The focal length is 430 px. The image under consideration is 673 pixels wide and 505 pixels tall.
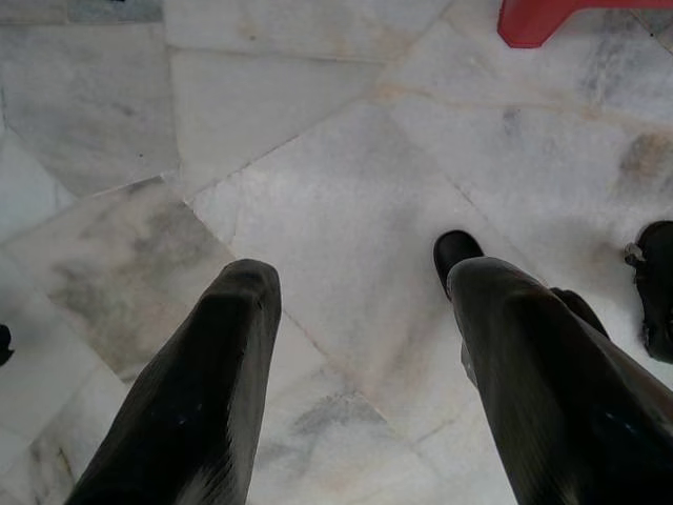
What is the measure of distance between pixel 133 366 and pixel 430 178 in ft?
1.945

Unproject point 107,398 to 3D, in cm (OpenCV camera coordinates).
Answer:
(-41.5, 25.6, 75.5)

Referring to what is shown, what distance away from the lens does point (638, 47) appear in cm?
59.8

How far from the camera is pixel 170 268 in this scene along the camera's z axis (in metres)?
0.709

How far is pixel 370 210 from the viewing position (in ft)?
2.163

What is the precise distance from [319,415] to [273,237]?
0.300 metres

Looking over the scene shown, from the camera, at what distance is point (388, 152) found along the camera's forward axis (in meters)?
0.647

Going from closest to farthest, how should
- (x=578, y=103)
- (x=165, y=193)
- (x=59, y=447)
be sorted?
(x=578, y=103) < (x=165, y=193) < (x=59, y=447)

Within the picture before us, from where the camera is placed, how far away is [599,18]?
1.966ft

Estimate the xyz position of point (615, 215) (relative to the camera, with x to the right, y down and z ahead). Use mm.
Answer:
(401, -57, 622)

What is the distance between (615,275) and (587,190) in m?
0.131

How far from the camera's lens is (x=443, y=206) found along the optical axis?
2.123 ft

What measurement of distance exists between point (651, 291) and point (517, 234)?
19.9 centimetres

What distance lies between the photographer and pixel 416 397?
2.217 feet

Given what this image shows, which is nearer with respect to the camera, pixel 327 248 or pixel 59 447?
pixel 327 248

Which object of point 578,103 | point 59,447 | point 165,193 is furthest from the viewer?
point 59,447

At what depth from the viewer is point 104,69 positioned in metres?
0.692

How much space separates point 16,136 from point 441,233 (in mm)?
736

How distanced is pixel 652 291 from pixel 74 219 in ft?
3.005

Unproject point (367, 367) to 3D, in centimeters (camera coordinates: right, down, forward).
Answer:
(4.2, 18.1, 68.2)

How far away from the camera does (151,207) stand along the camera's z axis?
27.68 inches

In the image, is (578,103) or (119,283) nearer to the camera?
(578,103)
